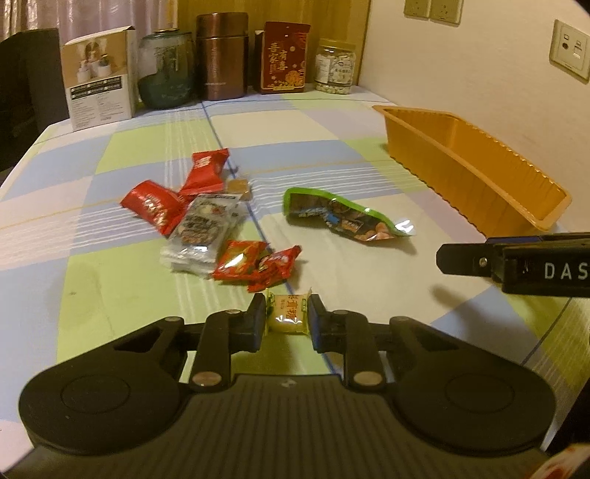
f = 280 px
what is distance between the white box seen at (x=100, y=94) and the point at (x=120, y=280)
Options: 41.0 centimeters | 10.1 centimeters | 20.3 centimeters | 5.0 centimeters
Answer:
41.0 centimeters
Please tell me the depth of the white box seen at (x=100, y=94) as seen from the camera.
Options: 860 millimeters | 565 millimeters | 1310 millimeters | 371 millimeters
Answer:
371 millimeters
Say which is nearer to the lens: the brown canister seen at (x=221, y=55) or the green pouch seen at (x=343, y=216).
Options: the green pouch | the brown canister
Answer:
the green pouch
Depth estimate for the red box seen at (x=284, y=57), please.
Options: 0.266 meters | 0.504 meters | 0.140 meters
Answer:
0.504 meters
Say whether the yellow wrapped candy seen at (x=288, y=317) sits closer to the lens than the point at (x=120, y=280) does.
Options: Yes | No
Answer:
Yes
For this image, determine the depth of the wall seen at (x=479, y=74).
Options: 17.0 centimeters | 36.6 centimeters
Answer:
36.6 centimeters
